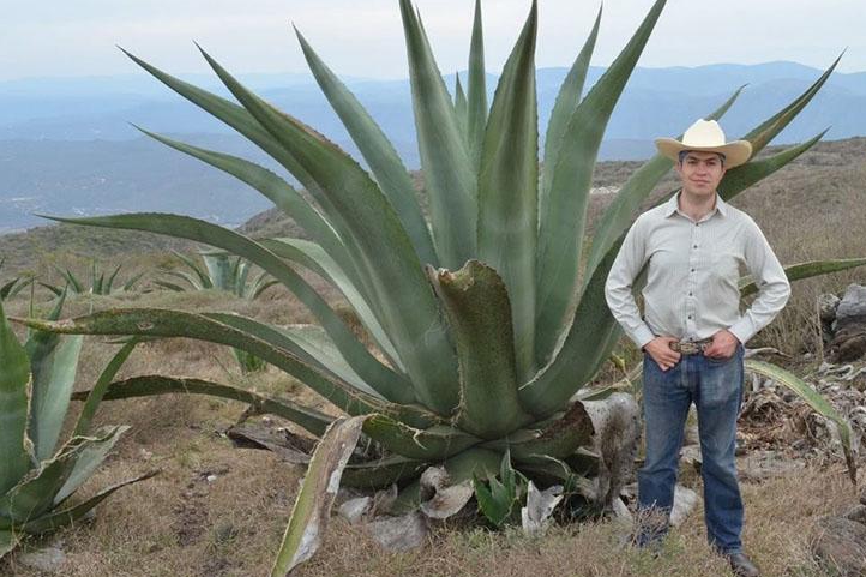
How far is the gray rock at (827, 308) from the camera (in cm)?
514.1
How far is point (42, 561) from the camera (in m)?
2.709
